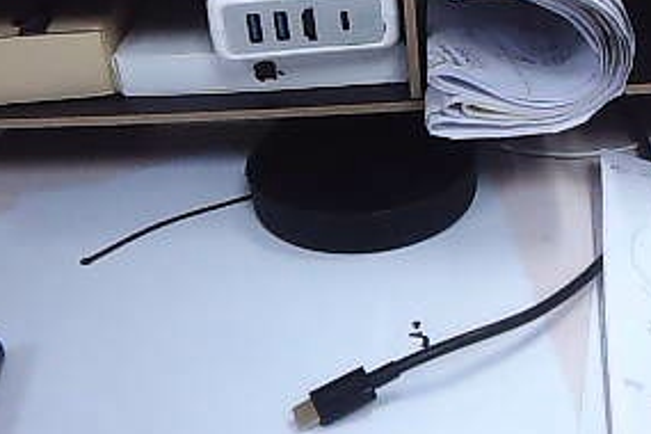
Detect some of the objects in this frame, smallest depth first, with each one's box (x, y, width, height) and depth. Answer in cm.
1. black USB cable: [292, 256, 311, 173], 32.8 cm
2. black round base: [247, 114, 230, 140], 42.1 cm

